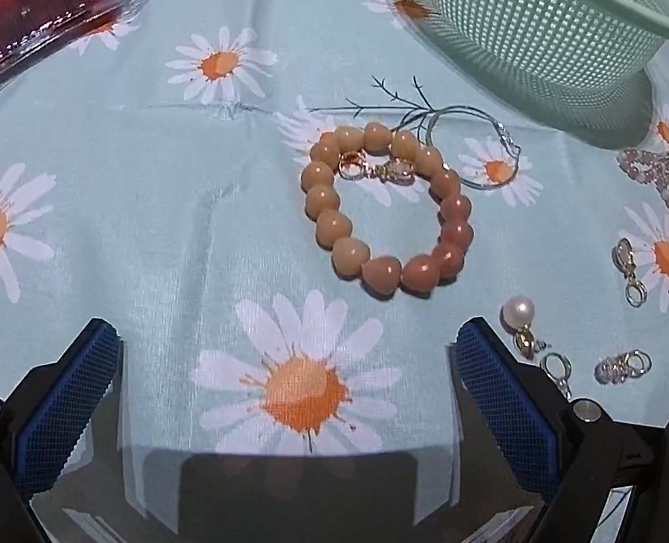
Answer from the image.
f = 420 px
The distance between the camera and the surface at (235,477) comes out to 11.1 cm.
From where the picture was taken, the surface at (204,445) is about 11.3 cm away.
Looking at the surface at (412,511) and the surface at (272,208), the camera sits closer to the surface at (412,511).
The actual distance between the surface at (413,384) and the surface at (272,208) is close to 7.8 cm.
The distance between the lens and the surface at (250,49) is 18.2 cm.
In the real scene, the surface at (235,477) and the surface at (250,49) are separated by 18.6 cm, point to point.
